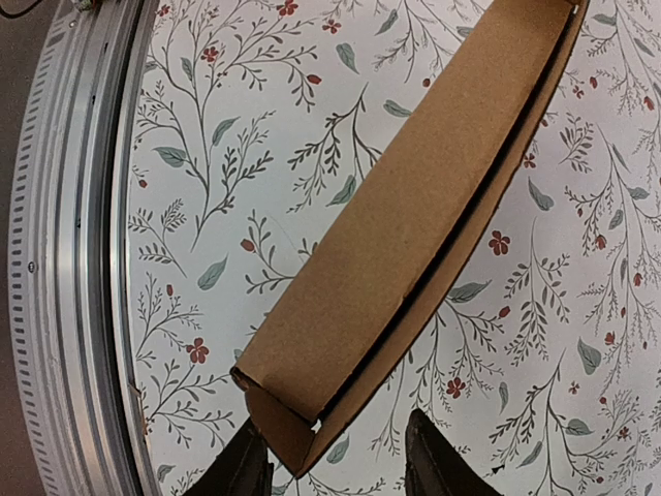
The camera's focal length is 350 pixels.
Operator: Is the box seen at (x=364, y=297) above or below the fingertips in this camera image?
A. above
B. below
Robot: A
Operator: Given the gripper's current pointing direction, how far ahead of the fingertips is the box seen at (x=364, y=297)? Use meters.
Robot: 0.021m
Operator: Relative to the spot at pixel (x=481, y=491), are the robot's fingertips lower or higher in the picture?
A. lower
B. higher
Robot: B
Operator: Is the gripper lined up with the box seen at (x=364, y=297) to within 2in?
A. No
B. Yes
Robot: B
